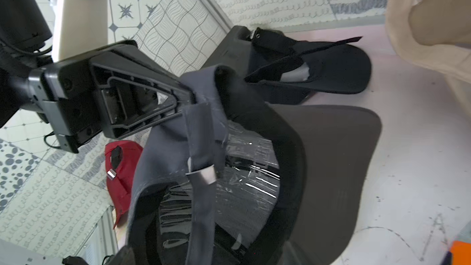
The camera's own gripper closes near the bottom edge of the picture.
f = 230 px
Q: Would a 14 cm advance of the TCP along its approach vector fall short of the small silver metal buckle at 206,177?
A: no
